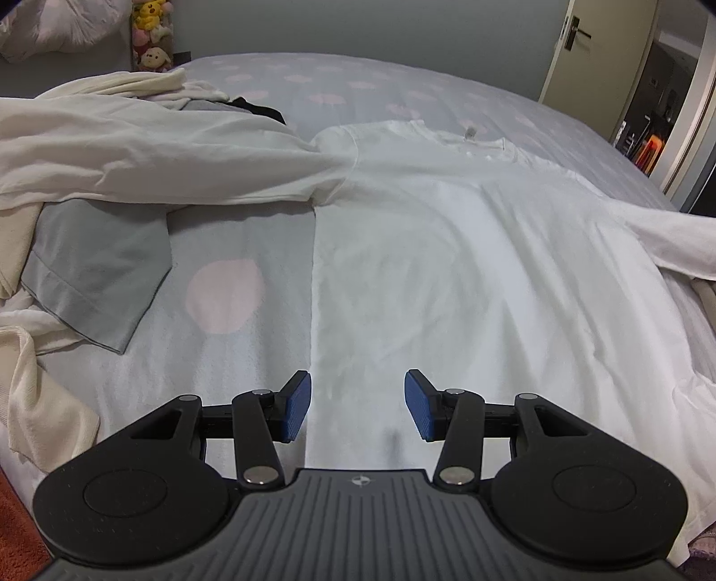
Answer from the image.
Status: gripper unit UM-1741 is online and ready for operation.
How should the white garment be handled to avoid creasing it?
Lift it gently and fold it smoothly.
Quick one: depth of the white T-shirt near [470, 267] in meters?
0.291
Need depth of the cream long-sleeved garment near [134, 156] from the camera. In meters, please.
0.218
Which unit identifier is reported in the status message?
UM-1741
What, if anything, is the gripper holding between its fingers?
The gripper is not holding anything between its fingers.
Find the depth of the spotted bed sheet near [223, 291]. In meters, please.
0.236
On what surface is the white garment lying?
A bed with a spotted sheet.
